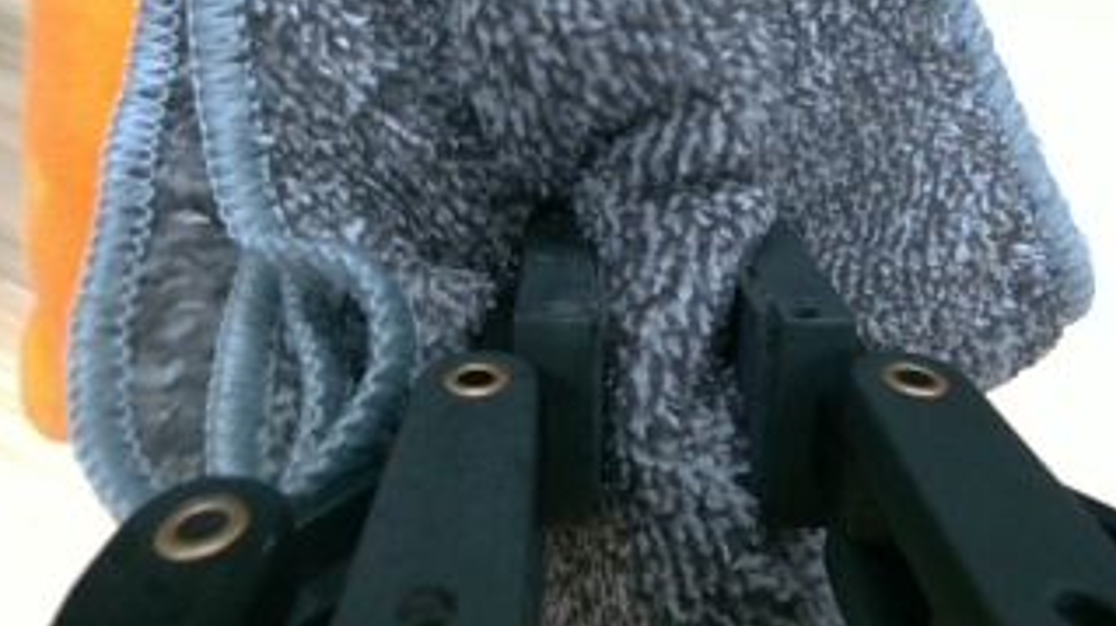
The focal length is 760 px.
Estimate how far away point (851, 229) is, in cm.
10.9
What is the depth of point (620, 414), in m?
0.08
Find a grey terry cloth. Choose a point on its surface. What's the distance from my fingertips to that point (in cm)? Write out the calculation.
Where the fingertips would meet: pixel (642, 268), depth ≈ 11.2 cm
Grey terry cloth: pixel (603, 1), depth ≈ 8.4 cm
Forward = object depth - fingertip depth = 8.4 - 11.2 = -2.8 cm
Right of the fingertips ≈ -0.7 cm
Down from the fingertips ≈ -3.1 cm
Distance = √(forward² + right² + down²) = √((-2.8)² + (-0.7)² + (-3.1)²) = 4.2 cm
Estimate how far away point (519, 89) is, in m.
0.09
